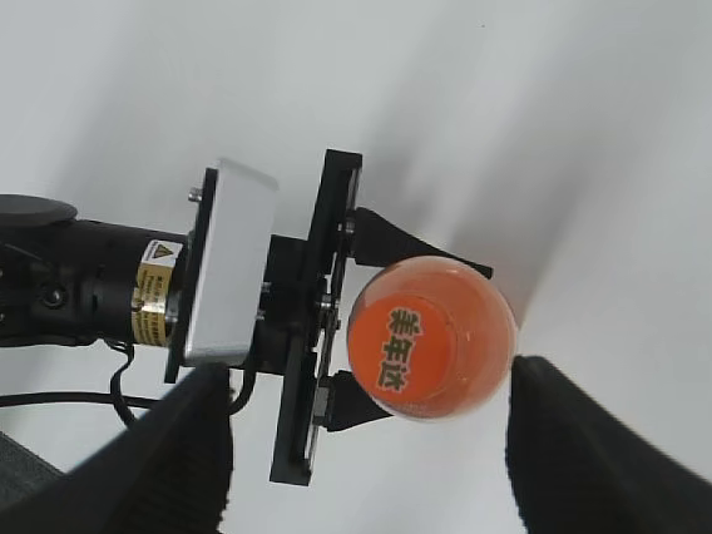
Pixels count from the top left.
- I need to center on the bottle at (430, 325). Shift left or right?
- right
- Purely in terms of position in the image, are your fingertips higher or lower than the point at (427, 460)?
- higher
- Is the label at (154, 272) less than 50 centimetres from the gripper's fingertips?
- yep
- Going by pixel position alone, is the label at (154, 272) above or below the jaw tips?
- above
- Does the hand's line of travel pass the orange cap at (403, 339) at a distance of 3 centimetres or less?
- yep
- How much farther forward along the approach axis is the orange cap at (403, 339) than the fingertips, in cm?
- 4 centimetres
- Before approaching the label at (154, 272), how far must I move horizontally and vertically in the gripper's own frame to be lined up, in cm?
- 9 centimetres left, 4 centimetres down
